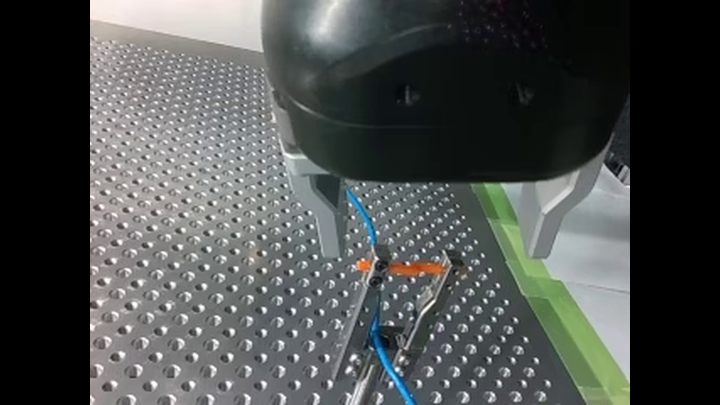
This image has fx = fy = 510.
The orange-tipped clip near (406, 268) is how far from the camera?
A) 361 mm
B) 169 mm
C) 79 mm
B) 169 mm
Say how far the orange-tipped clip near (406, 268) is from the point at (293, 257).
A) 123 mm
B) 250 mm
B) 250 mm
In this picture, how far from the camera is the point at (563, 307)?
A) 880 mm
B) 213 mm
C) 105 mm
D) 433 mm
D) 433 mm
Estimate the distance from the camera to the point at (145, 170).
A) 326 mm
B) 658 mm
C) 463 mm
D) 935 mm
C) 463 mm
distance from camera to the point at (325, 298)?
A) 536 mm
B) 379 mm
B) 379 mm
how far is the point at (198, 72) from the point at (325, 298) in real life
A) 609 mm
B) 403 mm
B) 403 mm
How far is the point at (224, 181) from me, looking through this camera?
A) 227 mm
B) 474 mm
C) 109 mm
B) 474 mm
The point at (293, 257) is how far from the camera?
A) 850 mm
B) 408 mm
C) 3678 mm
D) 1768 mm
B) 408 mm
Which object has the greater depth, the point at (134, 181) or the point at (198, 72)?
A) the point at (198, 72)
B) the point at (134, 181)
A) the point at (198, 72)
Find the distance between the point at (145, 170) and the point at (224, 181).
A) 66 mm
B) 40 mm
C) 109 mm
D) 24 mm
A) 66 mm
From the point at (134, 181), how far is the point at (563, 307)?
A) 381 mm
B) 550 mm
A) 381 mm
